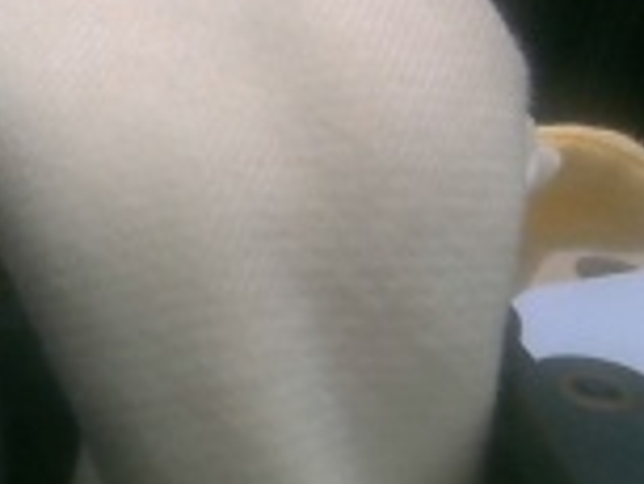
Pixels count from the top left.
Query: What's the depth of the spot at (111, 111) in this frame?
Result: Roughly 6.6 centimetres
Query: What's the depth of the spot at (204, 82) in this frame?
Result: Roughly 6.9 centimetres
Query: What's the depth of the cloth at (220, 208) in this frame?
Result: Roughly 6.7 centimetres
